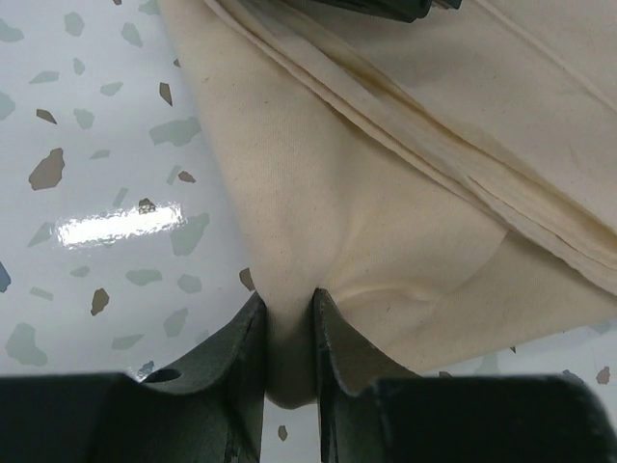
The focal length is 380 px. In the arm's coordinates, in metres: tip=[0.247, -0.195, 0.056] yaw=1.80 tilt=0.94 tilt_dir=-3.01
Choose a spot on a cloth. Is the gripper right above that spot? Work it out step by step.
Cloth: pixel (418, 171)
Going straight down, the gripper lands at: (294, 296)
Gap right in the image ≈ 0.051 m
Gap up in the image ≈ 0.053 m
Image right, in the arm's axes = (cos(yaw), sin(yaw)) = (cos(1.80), sin(1.80)) = (-0.227, 0.974)
Image up, in the arm's axes = (-sin(yaw), cos(yaw)) = (-0.974, -0.227)
Move = gap right · image right + gap up · image up = 0.051 · (-0.227, 0.974) + 0.053 · (-0.974, -0.227) = (-0.063, 0.038) m
New position = tip + move = (0.247, -0.195) + (-0.063, 0.038) = (0.184, -0.157) m
Length of the move = √((-0.063)² + 0.038²) = 0.074 m
Lined up (within 0.02 m)? 0.074 ≥ 0.02, so no
